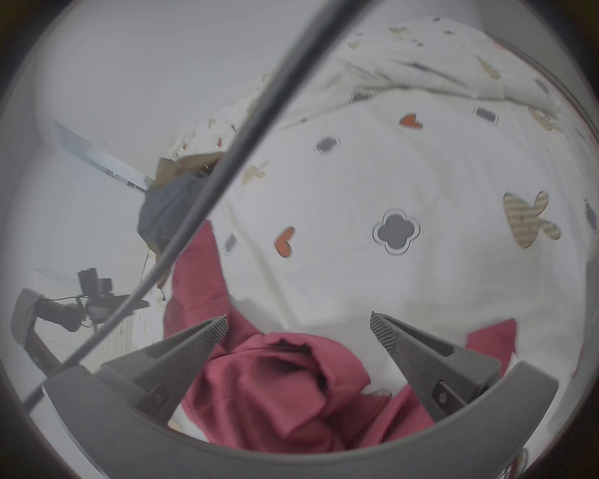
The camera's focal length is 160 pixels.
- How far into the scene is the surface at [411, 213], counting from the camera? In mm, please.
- 149 mm
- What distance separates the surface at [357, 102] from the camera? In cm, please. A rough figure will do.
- 26 cm
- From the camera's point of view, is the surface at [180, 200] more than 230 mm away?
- yes
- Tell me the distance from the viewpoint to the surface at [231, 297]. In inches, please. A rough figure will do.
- 10 in
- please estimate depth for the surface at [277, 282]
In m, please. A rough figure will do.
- 0.21 m
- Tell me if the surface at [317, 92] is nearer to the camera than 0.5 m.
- yes
